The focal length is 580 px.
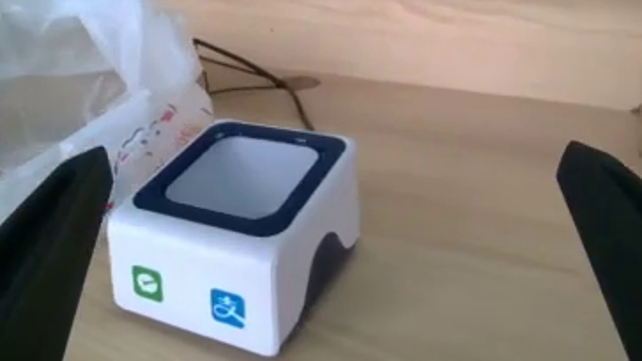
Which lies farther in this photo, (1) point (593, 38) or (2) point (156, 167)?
(1) point (593, 38)

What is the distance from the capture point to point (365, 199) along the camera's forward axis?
1.348 ft

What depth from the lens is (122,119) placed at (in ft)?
1.268

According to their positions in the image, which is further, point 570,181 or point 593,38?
point 593,38

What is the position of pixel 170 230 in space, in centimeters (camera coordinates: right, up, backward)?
(-7.0, -2.4, -27.0)

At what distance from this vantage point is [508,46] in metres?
0.558

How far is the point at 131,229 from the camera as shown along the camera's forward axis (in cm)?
27.8

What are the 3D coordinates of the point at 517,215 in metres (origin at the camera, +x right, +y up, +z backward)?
(0.126, -0.022, -0.383)

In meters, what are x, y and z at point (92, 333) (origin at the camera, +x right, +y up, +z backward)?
(-0.116, -0.078, -0.292)

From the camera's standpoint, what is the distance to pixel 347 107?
0.568 metres

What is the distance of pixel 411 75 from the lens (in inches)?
24.09

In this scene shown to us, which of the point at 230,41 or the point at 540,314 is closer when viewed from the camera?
the point at 540,314

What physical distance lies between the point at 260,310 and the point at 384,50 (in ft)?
1.359

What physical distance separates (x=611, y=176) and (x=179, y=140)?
35.5 centimetres

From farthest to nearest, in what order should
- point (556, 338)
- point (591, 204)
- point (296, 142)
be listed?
1. point (296, 142)
2. point (556, 338)
3. point (591, 204)

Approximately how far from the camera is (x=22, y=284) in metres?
0.080

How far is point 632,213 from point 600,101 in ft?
1.615

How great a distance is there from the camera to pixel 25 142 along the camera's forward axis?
51.0 centimetres

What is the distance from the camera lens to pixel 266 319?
26.0 cm

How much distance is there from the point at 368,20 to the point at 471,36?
105 millimetres

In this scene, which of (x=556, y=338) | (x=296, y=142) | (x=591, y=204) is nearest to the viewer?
(x=591, y=204)

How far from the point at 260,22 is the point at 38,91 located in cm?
25.1

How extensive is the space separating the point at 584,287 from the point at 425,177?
0.477ft
